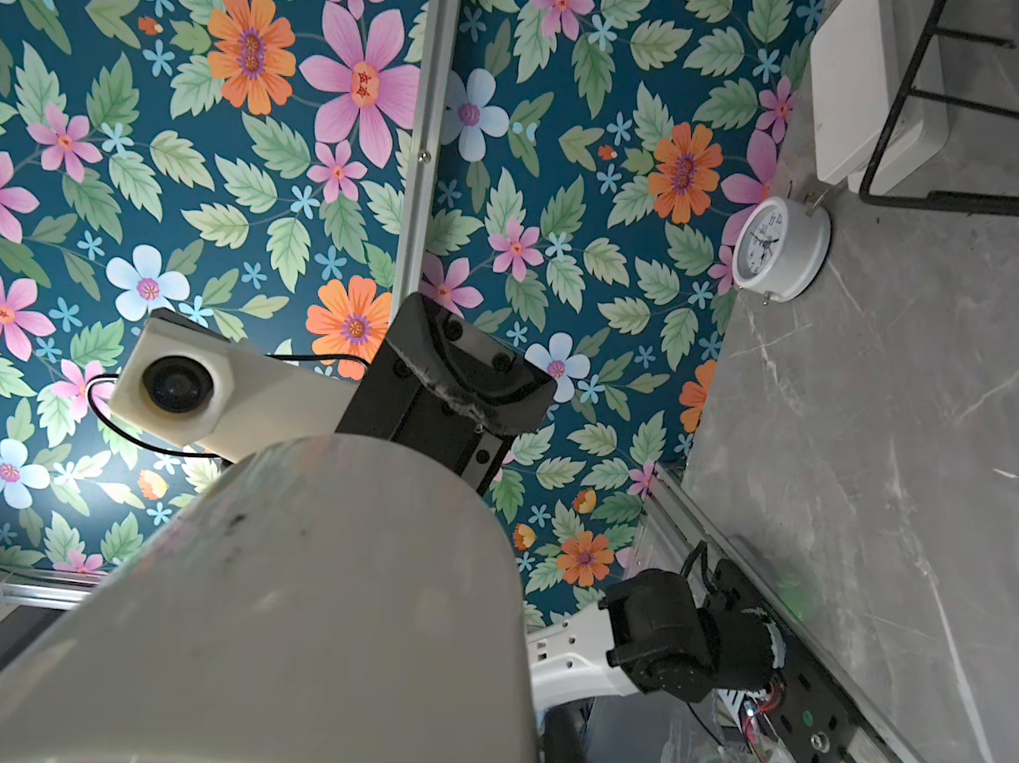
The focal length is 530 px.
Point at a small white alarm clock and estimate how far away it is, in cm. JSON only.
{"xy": [782, 244], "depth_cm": 47.9}
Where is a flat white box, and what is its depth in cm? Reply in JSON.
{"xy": [872, 77], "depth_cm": 38.8}
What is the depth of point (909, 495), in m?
0.372
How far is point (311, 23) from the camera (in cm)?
56.7
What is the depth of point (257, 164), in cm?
60.4
